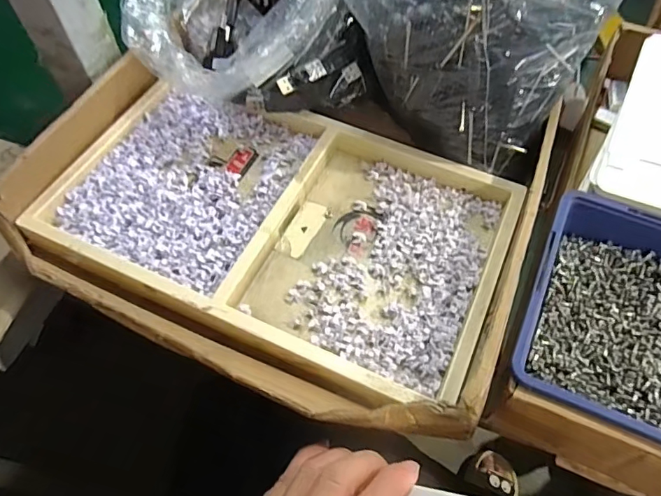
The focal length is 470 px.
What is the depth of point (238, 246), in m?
0.346
